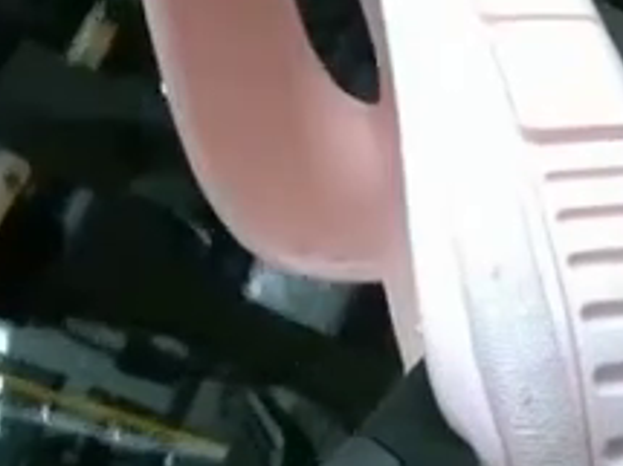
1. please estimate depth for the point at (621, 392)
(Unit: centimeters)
About 6.9 centimeters.
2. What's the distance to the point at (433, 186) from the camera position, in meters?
About 0.080 meters.
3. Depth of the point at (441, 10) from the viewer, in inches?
About 3.4 inches.
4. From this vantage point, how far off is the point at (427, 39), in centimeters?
About 8.6 centimeters.
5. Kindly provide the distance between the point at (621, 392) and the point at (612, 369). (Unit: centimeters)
About 0.2 centimeters.
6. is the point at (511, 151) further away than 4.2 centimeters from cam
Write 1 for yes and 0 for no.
1
